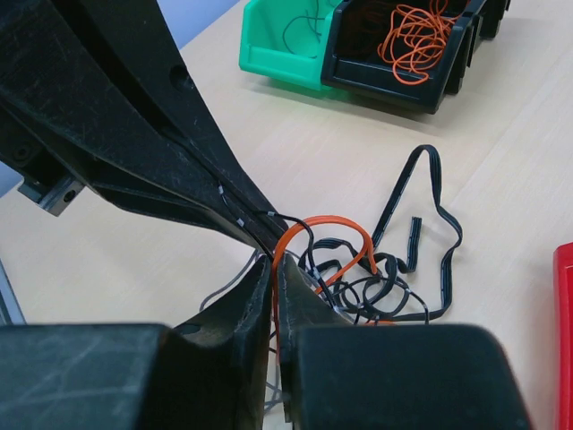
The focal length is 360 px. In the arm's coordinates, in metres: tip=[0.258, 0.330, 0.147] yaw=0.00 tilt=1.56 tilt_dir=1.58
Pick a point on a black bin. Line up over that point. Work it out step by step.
Black bin: at (353, 67)
Where the gripper would land: (336, 353)
Error right in the image ≈ 0.051 m
Error up in the image ≈ 0.237 m
Image right, in the arm's axes = (cos(yaw), sin(yaw)) = (cos(0.00), sin(0.00)) = (1.000, 0.000)
Image up, in the arm's axes = (-sin(yaw), cos(yaw)) = (0.000, 1.000)
Move = error right × image right + error up × image up = 0.051 × (1.000, 0.000) + 0.237 × (0.000, 1.000) = (0.051, 0.237) m
Goal = tip + move = (0.258, 0.330) + (0.051, 0.237) = (0.309, 0.567) m
Distance to move = √(0.051² + 0.237²) = 0.242 m
Already lined up (within 0.02 m)? 0.242 ≥ 0.02, so no
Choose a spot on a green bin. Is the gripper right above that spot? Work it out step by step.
Green bin: at (285, 31)
Where the gripper would land: (336, 353)
Error right in the image ≈ -0.016 m
Error up in the image ≈ 0.365 m
Image right, in the arm's axes = (cos(yaw), sin(yaw)) = (cos(0.00), sin(0.00)) = (1.000, 0.000)
Image up, in the arm's axes = (-sin(yaw), cos(yaw)) = (0.000, 1.000)
Move = error right × image right + error up × image up = -0.016 × (1.000, 0.000) + 0.365 × (0.000, 1.000) = (-0.016, 0.365) m
Goal = tip + move = (0.258, 0.330) + (-0.016, 0.365) = (0.242, 0.695) m
Distance to move = √((-0.016)² + 0.365²) = 0.365 m
Lined up (within 0.02 m)? 0.365 ≥ 0.02, so no
